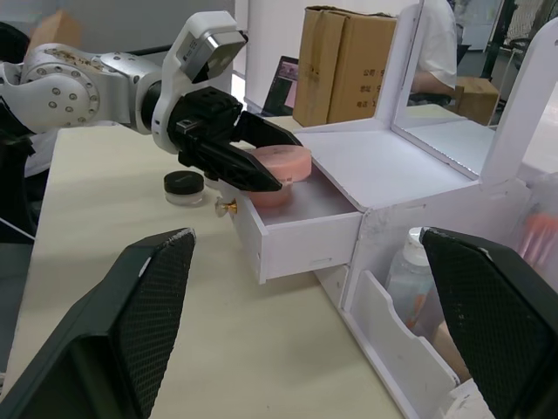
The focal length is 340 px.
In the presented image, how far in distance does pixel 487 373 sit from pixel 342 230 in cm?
19.1

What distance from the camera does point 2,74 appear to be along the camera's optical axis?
26.2 centimetres

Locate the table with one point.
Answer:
(105,200)

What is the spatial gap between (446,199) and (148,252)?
10.37 inches

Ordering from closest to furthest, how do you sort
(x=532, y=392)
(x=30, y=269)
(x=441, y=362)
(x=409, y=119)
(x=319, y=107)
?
(x=532, y=392) < (x=441, y=362) < (x=30, y=269) < (x=409, y=119) < (x=319, y=107)

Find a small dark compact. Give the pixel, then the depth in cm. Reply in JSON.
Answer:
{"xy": [184, 186], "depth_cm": 43.6}

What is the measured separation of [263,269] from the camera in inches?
9.88

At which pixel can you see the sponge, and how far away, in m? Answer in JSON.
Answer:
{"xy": [282, 161], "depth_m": 0.264}

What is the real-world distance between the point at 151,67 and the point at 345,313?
275 mm

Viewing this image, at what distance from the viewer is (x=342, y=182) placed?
0.29m

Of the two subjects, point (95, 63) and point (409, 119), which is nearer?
point (95, 63)

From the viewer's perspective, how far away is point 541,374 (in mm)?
60

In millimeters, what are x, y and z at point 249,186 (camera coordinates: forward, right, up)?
(262, -23, 16)

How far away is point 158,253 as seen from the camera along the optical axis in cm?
7.5

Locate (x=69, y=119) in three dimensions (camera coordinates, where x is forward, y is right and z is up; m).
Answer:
(0.279, -0.174, 0.073)

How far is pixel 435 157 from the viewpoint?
33.6 centimetres

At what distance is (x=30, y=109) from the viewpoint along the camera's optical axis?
0.883ft

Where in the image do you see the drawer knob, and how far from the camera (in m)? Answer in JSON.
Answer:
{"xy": [225, 207], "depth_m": 0.296}

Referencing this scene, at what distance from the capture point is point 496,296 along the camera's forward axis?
0.230ft

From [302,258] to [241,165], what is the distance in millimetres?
85
